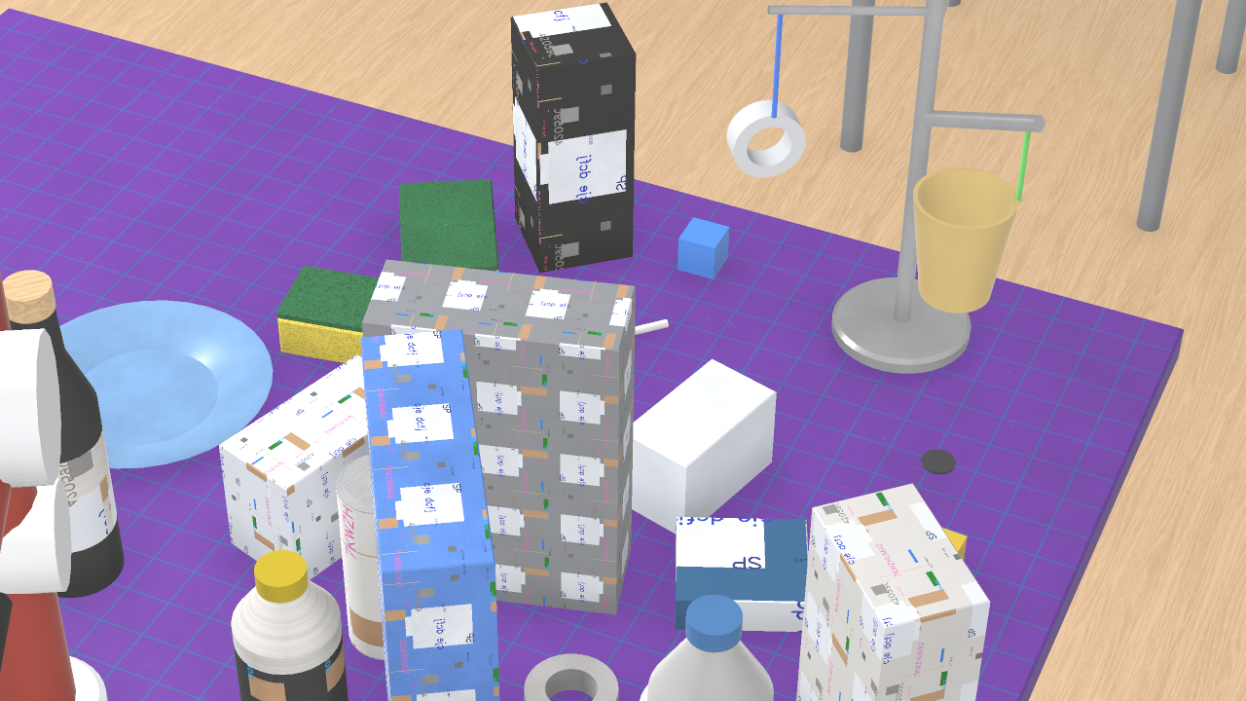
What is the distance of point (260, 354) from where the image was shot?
1.727 metres

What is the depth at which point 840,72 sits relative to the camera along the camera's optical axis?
125.05 inches

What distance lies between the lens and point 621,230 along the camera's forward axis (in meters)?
1.828

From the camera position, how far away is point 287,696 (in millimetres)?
1419

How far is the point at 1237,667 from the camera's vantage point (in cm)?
237.3

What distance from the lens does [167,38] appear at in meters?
3.222

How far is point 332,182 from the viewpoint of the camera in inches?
75.50

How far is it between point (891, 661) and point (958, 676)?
0.169 feet

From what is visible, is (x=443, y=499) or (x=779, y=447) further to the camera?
(x=779, y=447)

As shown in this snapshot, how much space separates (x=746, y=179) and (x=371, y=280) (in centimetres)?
128.4

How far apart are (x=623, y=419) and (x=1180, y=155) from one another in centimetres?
173.3

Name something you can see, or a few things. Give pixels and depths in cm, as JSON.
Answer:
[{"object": "coin", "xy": [938, 461], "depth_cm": 167.1}]

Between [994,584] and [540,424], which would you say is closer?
[540,424]

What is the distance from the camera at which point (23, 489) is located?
4.365ft

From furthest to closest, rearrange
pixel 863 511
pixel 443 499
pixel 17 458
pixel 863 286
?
pixel 863 286 > pixel 863 511 > pixel 443 499 > pixel 17 458

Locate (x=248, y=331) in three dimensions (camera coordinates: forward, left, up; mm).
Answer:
(1746, 268, 14)

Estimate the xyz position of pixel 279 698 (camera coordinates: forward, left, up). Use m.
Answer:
(1.420, 0.200, -0.203)

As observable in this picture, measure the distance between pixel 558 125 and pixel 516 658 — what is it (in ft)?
1.374
